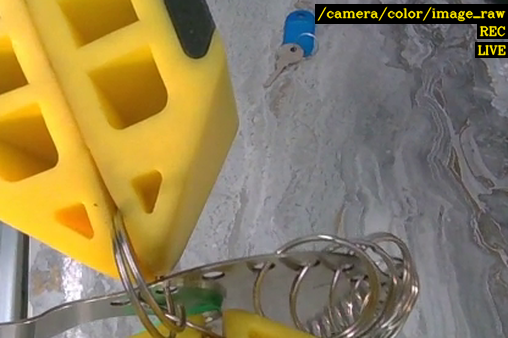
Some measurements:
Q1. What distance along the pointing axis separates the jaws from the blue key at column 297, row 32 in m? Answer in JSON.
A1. {"answer_m": 0.287}

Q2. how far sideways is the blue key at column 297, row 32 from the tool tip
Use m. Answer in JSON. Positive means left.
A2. {"left_m": -0.065}

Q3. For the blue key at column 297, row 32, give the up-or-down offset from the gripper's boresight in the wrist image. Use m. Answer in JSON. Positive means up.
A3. {"up_m": 0.004}

